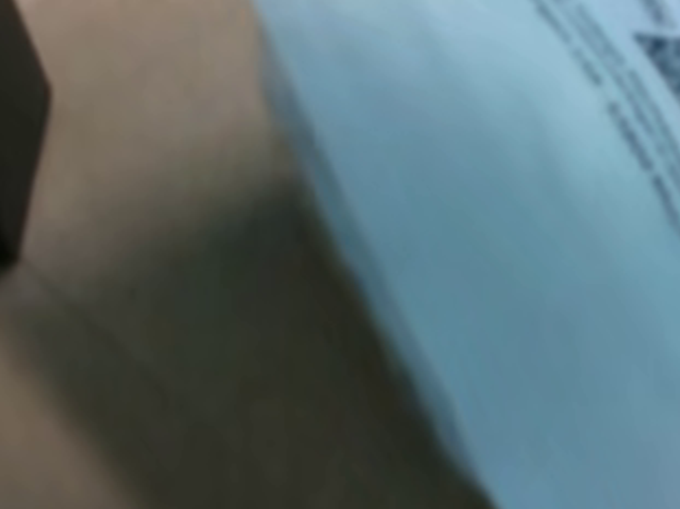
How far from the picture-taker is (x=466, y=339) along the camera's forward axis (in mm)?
77

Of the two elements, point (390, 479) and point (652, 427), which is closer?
point (652, 427)

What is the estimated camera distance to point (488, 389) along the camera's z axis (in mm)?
76

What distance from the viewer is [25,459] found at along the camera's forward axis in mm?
103

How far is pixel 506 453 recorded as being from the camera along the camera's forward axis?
0.075 meters

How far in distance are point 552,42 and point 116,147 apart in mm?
49

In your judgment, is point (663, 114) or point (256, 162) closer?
point (663, 114)

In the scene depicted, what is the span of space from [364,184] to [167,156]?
0.047 metres

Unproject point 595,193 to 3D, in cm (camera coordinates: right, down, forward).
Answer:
(1.6, -0.4, 8.2)

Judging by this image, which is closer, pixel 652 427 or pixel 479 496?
pixel 652 427

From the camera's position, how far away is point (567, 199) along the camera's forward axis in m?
0.081

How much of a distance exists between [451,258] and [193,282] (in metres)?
0.041

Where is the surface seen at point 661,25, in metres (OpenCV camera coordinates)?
(0.023, -0.016, 0.095)

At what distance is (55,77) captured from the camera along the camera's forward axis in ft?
0.417

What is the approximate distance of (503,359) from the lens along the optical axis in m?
0.077

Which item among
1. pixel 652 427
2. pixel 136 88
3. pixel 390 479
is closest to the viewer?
pixel 652 427

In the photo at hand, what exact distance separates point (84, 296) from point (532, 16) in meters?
0.046

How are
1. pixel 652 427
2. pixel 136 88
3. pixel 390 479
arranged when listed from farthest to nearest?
pixel 136 88, pixel 390 479, pixel 652 427

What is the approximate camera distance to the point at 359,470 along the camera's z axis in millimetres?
106

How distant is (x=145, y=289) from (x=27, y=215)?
1.1 cm

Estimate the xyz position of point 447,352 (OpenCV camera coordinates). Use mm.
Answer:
(6, 6, 76)

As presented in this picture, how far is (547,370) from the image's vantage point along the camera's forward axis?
0.077 meters
